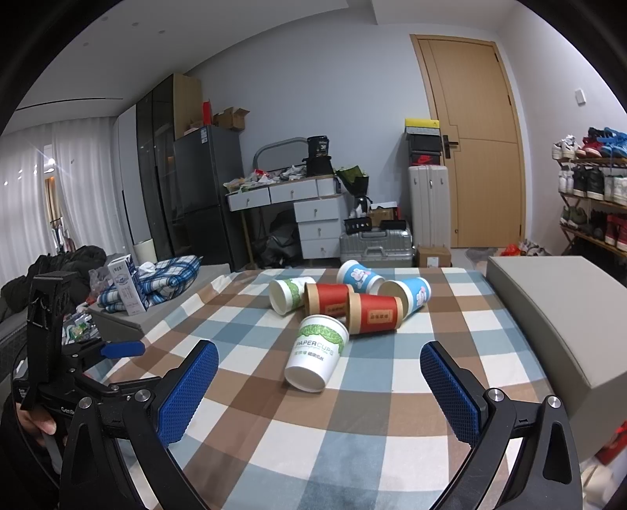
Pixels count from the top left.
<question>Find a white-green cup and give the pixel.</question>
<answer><318, 358></answer>
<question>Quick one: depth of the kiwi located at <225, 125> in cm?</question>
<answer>can't see any kiwi</answer>
